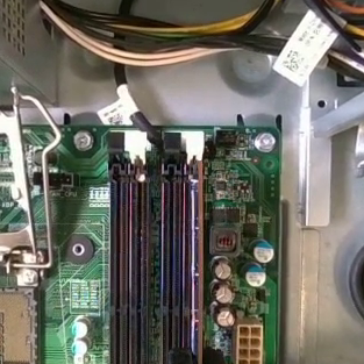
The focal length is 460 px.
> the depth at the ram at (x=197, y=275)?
174mm
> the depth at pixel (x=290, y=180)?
195mm
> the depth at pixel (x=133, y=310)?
177mm
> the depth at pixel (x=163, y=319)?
176mm
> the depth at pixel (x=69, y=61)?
195mm
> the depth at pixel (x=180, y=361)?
147mm
